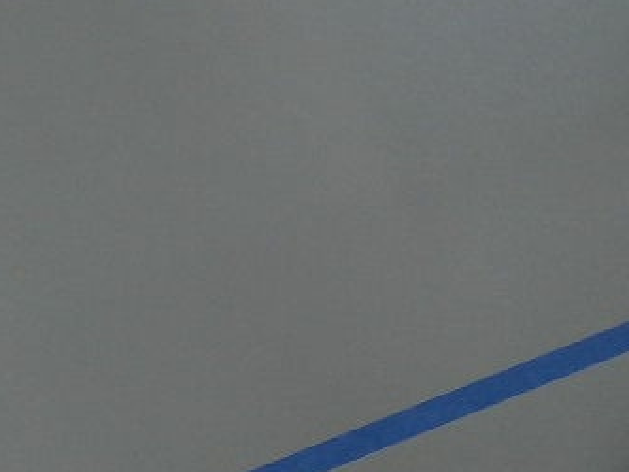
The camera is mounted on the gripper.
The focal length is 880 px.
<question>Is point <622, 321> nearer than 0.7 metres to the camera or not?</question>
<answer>Yep.</answer>
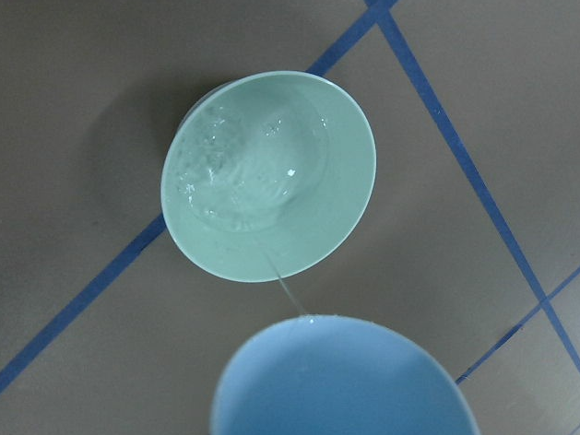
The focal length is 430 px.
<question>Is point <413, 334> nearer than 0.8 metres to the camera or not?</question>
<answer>Yep.</answer>
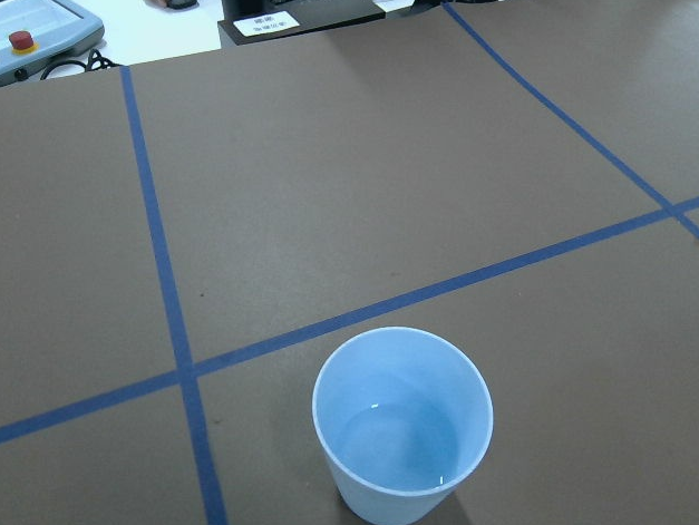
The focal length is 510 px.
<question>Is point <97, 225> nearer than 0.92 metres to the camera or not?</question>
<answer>Yep.</answer>
